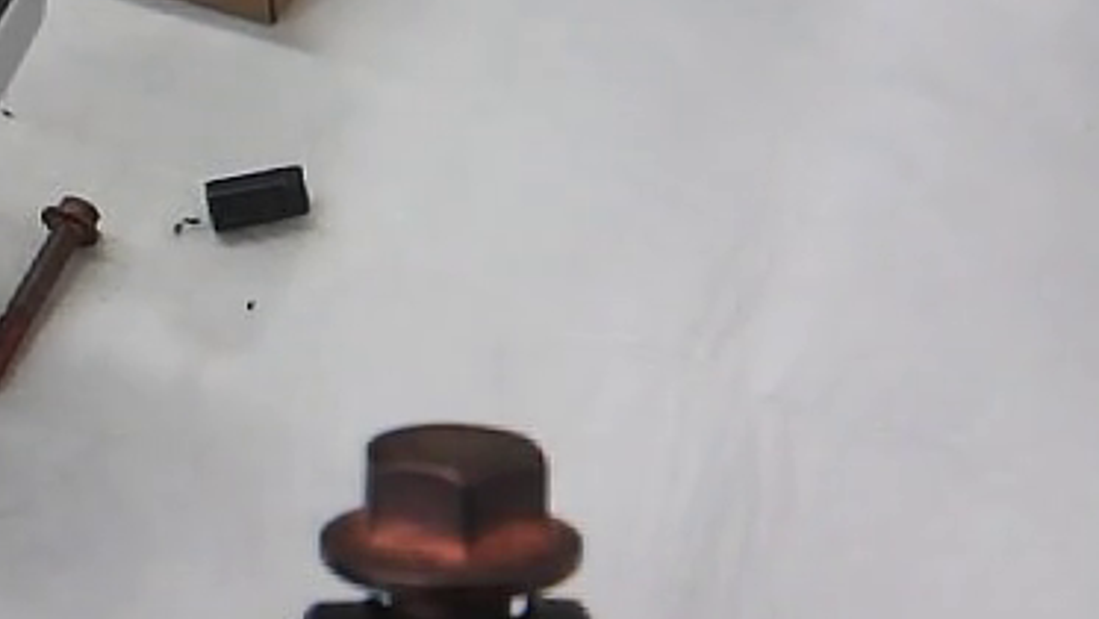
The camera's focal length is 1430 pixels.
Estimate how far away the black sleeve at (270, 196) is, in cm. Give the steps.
Physical span: about 3.5 cm
Edges: (207, 208), (305, 190)
Apparent span = sqrt((305 - 207)^2 + (208 - 190)^2) = 100 px
Depth = focal length * physical span / apparent span = 1430 * 3.5 / 100 = 50.0 cm
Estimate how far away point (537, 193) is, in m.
0.523
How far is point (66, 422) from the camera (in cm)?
46.1
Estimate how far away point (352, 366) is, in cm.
47.6
